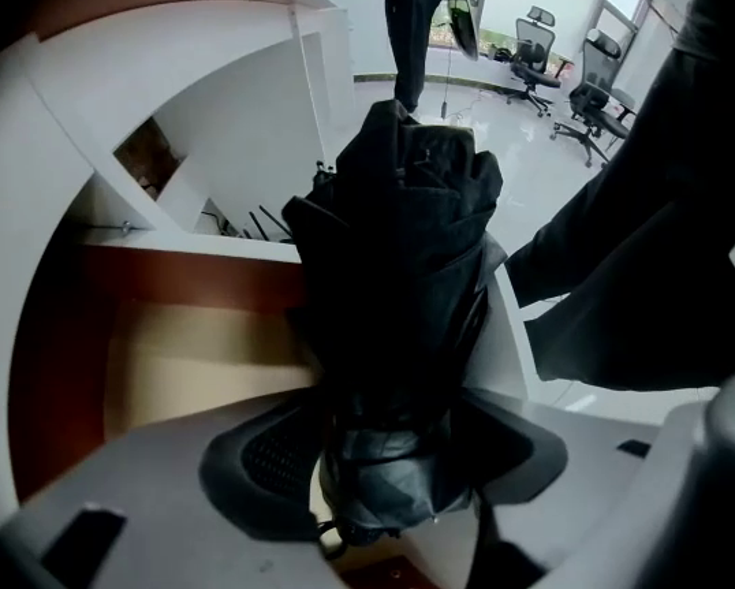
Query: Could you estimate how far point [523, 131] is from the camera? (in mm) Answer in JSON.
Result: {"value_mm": 1308}
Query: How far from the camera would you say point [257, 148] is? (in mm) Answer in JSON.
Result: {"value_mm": 500}
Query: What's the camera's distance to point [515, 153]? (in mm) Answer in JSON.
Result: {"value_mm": 1187}
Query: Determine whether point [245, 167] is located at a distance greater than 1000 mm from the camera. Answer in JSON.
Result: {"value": false}
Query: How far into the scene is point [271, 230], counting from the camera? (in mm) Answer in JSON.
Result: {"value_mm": 756}
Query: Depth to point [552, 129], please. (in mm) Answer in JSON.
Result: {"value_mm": 1335}
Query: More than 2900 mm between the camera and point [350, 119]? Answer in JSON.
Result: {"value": false}
